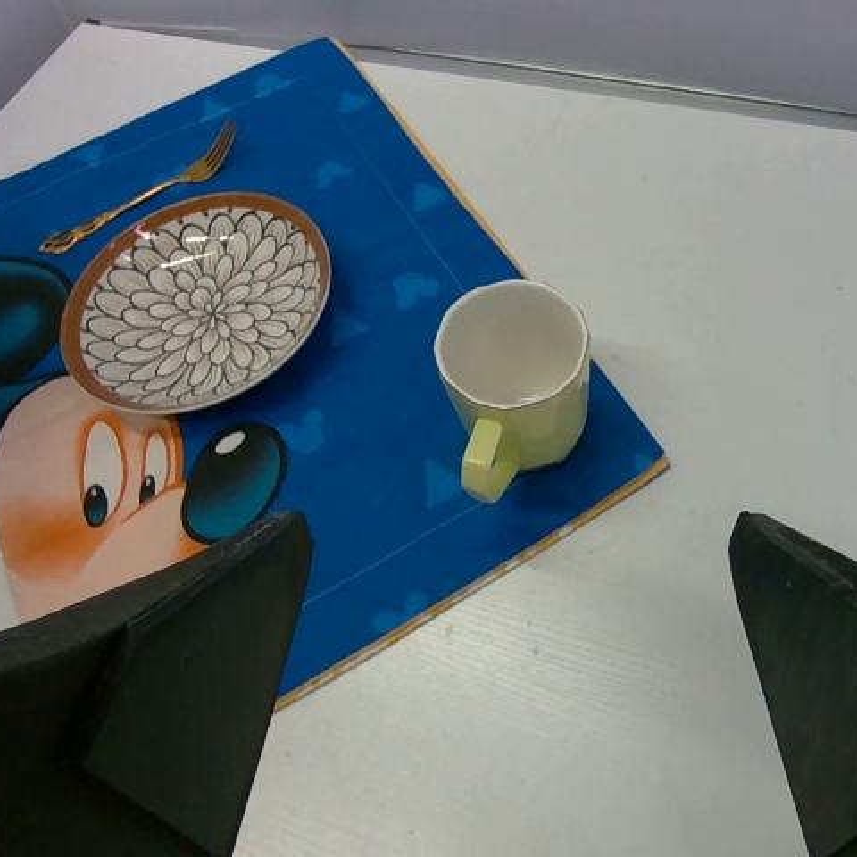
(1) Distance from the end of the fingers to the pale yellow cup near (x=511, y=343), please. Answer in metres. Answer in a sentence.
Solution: Right now, the pale yellow cup near (x=511, y=343) is 0.279 m from the gripper tips.
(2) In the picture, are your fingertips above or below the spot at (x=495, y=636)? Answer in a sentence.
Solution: The fingertips appear above the spot at (x=495, y=636) in the picture.
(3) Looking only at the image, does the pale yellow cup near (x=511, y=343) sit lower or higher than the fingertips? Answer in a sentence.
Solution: In the image, the pale yellow cup near (x=511, y=343) appears higher than the fingertips.
